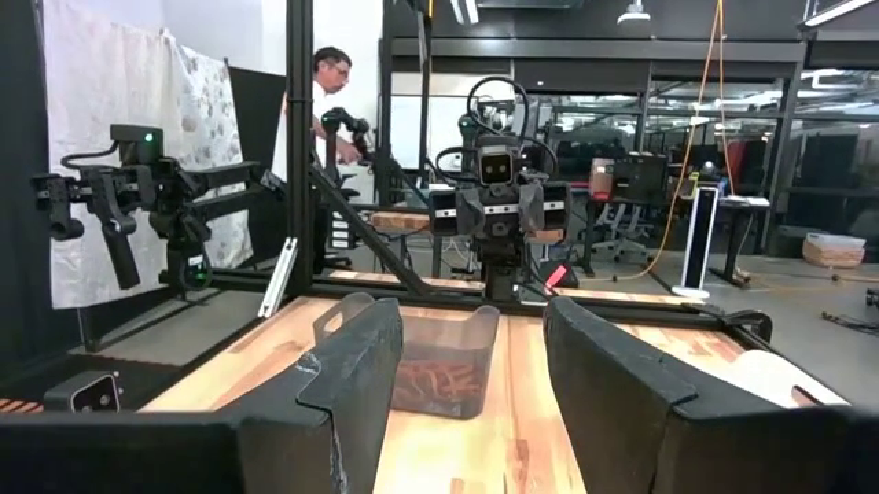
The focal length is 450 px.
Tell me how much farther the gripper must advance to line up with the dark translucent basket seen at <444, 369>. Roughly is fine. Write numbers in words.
Two hundred eighty-nine millimetres.
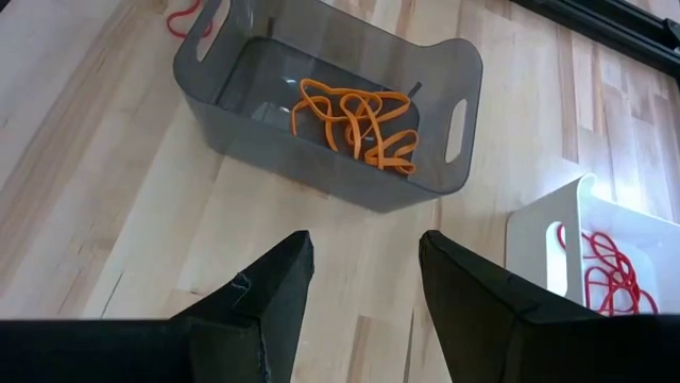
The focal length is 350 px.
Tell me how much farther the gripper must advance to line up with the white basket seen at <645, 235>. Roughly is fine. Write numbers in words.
One hundred ninety-eight millimetres.
